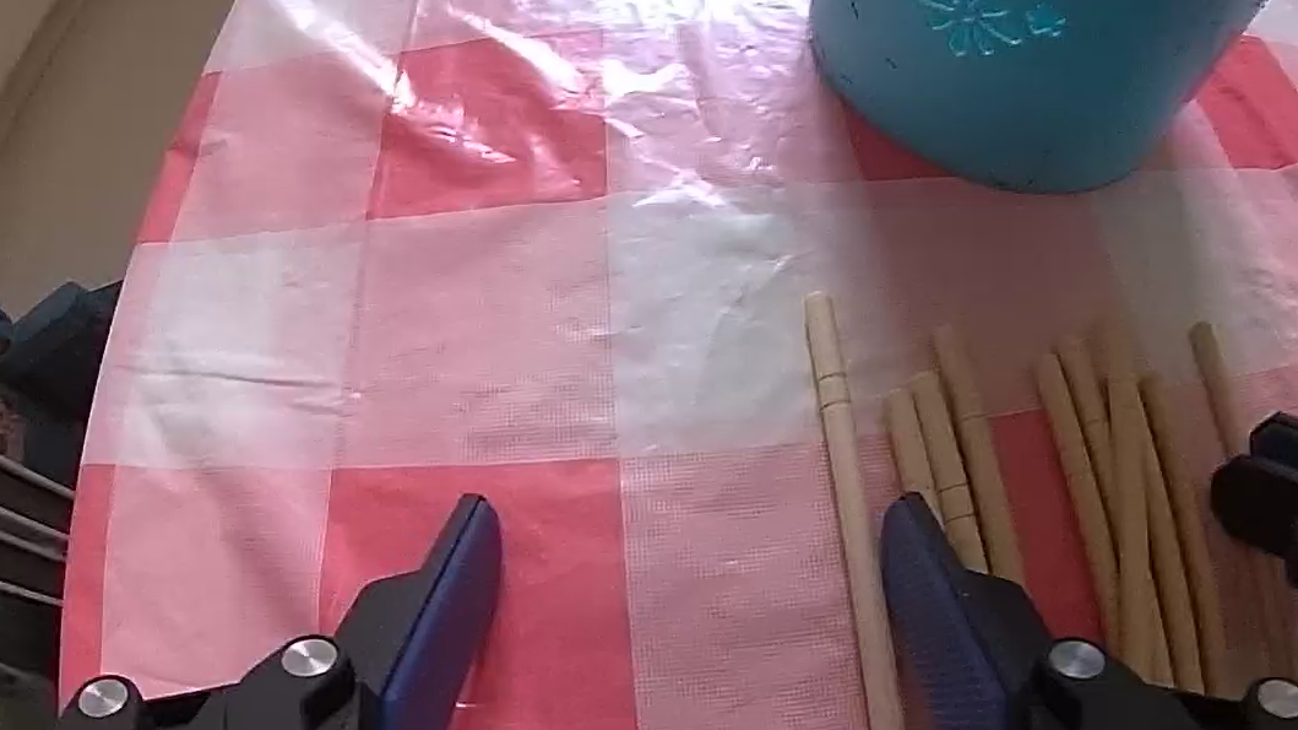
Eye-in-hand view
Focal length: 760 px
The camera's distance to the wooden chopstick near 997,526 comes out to 12.0 centimetres.
